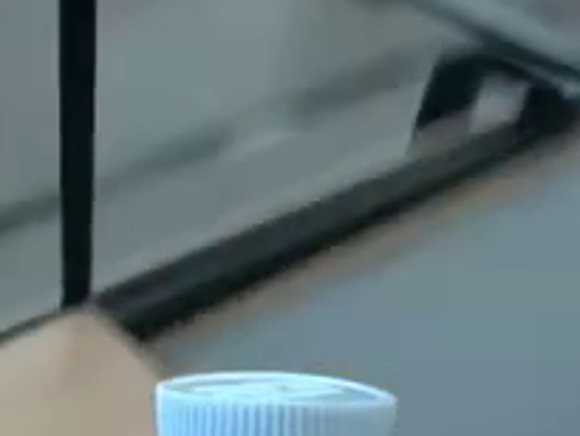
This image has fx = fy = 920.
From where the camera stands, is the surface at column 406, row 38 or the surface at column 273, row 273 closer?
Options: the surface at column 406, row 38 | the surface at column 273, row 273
the surface at column 273, row 273
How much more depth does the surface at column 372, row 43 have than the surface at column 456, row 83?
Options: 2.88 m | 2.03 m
2.03 m
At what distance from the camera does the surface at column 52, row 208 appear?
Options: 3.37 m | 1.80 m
1.80 m
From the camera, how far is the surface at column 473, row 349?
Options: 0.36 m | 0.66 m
0.36 m
